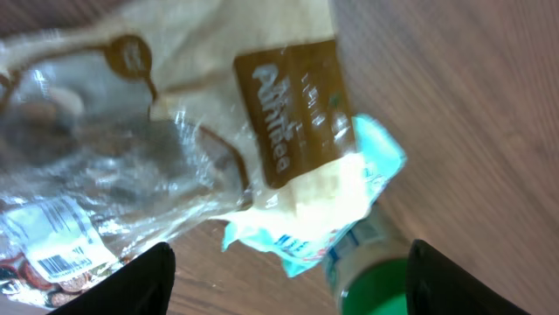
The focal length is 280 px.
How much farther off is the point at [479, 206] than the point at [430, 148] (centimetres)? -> 4.0 centimeters
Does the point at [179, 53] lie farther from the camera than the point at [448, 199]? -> no
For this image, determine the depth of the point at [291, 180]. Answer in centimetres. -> 16.6 centimeters
